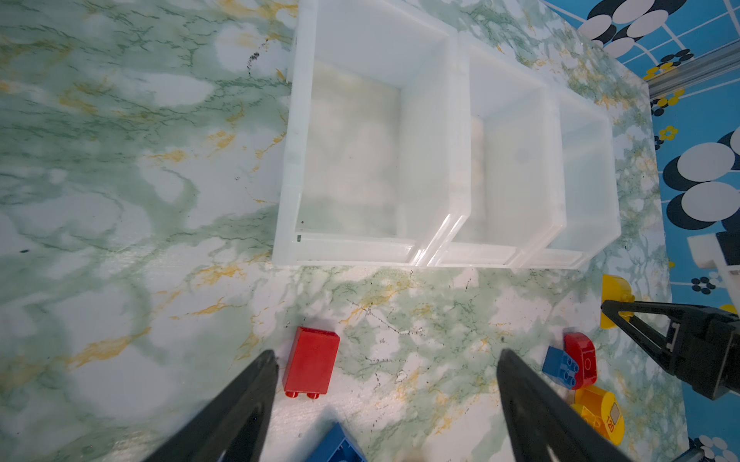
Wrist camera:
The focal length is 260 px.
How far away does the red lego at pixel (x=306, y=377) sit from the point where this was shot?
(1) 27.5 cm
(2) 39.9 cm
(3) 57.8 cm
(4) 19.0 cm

(4)

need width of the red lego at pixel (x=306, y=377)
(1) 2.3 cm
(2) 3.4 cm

(2)

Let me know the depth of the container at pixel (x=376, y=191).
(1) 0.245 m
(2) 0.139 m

(1)

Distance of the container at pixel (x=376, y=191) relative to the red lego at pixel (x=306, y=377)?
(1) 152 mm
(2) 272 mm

(1)

